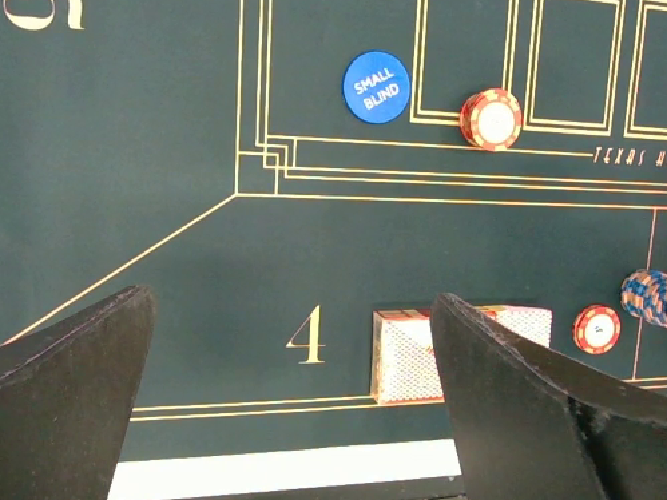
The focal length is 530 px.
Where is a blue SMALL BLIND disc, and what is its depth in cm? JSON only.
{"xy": [377, 82], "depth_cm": 36.1}
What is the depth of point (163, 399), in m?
0.364
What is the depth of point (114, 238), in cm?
34.1
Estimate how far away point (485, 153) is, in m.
0.391
